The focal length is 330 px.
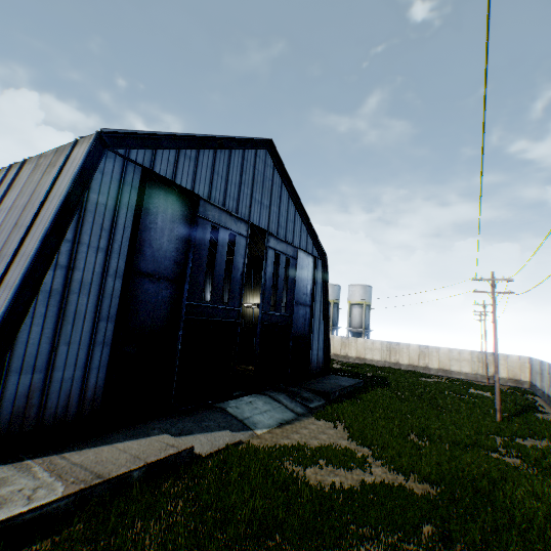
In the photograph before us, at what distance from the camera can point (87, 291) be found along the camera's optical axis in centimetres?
1187

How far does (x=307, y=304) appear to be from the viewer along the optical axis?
2840 cm

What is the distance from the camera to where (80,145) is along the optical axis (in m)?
12.1

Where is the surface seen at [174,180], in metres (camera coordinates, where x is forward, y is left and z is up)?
(15.30, 4.85, 4.59)

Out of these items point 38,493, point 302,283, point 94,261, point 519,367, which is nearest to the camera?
point 38,493

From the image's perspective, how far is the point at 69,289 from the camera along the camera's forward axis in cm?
1130

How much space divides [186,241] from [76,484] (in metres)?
10.9

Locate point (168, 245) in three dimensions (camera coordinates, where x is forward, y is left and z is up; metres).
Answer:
(15.70, 5.22, 1.53)

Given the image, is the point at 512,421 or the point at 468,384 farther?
the point at 468,384

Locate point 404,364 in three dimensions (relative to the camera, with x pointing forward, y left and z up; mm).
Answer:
(47028, -17799, -12108)

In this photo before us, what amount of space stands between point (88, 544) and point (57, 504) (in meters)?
1.28

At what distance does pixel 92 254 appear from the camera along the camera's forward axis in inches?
471

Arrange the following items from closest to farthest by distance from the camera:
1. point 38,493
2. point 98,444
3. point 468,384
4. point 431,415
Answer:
point 38,493
point 98,444
point 431,415
point 468,384

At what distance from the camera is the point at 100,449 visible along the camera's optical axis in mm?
10856

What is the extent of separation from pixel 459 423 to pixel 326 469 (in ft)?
36.3

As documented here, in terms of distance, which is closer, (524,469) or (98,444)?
(98,444)

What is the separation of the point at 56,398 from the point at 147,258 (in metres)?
6.31

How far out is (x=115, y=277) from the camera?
1280 centimetres

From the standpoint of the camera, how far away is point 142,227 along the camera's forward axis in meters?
14.4

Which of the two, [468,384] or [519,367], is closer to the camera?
[468,384]

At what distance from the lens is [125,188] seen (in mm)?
13058

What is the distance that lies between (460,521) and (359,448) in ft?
18.3

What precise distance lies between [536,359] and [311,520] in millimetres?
36854
